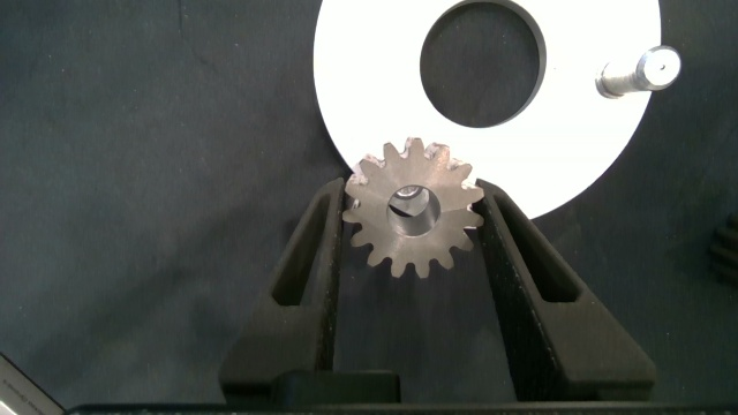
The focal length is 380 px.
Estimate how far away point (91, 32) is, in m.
0.16
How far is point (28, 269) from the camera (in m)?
0.19
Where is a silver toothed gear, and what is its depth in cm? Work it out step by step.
Location: (423, 183)
Opposite edges: (411, 261), (416, 138)
Size in the image = sqrt((416 - 411)**2 + (261 - 138)**2) = 123 px
Actual size ~ 3.6 cm
Distance = focal length * actual size / size in the image = 380 * 3.6 / 123 = 11.1 cm
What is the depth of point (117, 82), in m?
0.17
